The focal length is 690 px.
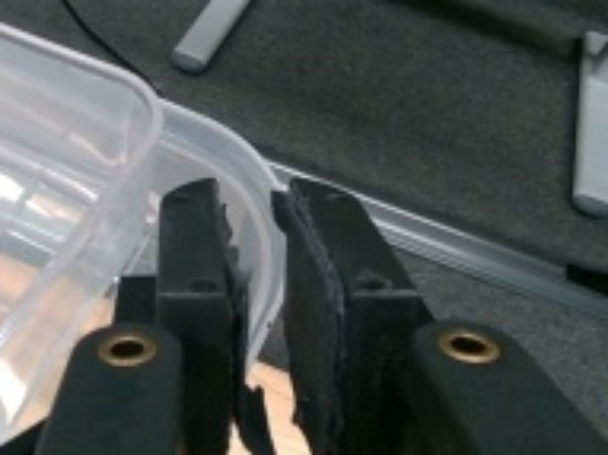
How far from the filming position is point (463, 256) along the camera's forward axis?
1198 mm

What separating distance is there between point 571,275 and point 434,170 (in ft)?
0.94

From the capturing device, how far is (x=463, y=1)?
163.2 cm

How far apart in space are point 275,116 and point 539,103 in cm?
55.4

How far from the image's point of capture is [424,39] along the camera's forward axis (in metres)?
1.52

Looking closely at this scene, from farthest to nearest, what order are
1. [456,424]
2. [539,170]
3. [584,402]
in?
[539,170] > [584,402] > [456,424]

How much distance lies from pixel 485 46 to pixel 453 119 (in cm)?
25.5

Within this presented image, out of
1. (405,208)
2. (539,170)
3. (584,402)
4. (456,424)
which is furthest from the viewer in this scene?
(539,170)

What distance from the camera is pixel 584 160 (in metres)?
1.35

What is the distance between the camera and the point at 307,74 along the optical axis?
1.38m

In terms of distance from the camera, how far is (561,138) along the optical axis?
143.1cm

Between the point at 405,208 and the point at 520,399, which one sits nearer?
the point at 520,399

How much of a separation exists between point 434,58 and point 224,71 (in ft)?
1.49

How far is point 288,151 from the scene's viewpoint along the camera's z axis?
126.2 cm

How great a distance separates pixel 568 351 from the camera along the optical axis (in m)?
1.16

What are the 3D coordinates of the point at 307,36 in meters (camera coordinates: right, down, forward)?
(0.004, -0.401, 1.450)

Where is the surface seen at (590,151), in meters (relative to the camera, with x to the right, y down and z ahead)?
(0.522, -0.144, 1.369)

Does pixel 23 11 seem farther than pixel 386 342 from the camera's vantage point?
Yes

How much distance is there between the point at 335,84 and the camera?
1.39 m

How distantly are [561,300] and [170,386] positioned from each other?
1.21m

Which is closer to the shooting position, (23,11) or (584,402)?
(584,402)

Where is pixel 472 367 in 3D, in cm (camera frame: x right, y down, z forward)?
(1.6, 1.4, 7.2)

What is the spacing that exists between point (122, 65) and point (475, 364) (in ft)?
4.30
